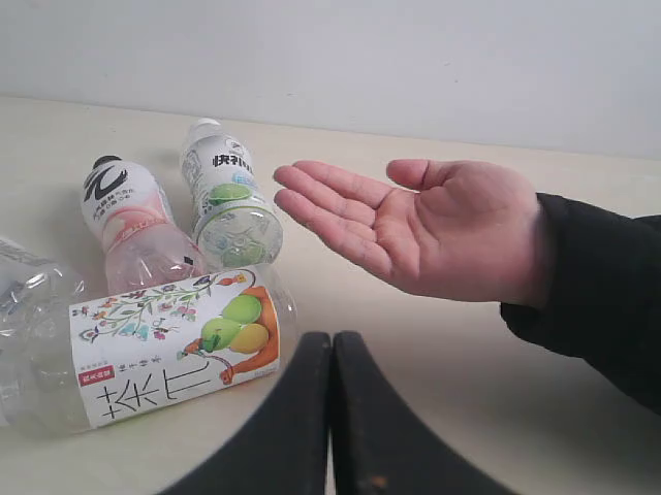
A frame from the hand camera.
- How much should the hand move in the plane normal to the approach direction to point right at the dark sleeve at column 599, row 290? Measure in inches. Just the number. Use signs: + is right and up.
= (4.9, -1.4)
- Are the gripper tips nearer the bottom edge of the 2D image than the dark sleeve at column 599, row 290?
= yes
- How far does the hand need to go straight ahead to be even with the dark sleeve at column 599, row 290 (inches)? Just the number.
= 4.3
